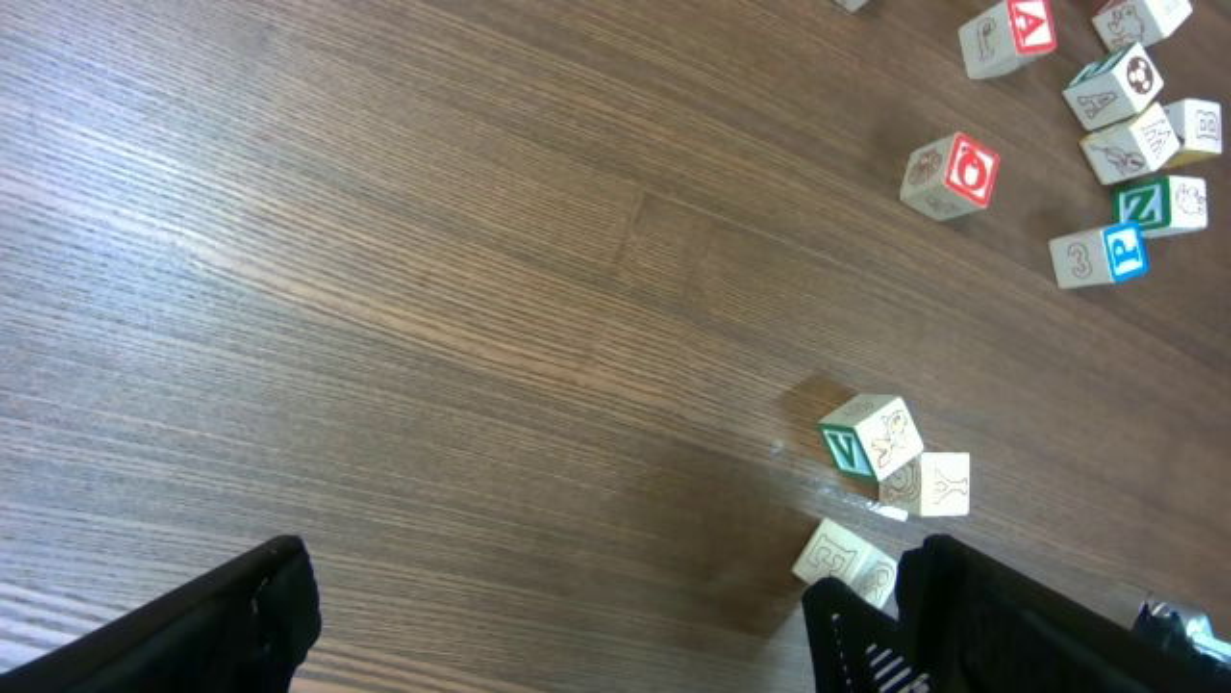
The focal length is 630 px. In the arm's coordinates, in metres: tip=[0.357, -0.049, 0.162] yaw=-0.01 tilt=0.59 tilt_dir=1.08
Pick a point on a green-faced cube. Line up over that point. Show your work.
Green-faced cube: at (1160, 203)
Spot straight below the gripper: (488, 452)
Error right in the picture ≈ 0.375 m
Error up in the picture ≈ 0.136 m
Picture right, in the arm's axes = (cos(yaw), sin(yaw)) = (cos(-0.01), sin(-0.01)) = (1.000, -0.010)
Picture up, in the arm's axes = (-sin(yaw), cos(yaw)) = (0.010, 1.000)
Move = error right × picture right + error up × picture up = 0.375 × (1.000, -0.010) + 0.136 × (0.010, 1.000) = (0.376, 0.132) m
Goal = tip + move = (0.357, -0.049) + (0.376, 0.132) = (0.733, 0.083) m
Distance to move = √(0.376² + 0.132²) = 0.398 m
Lined up already (within 0.02 m)? 0.398 ≥ 0.02, so no
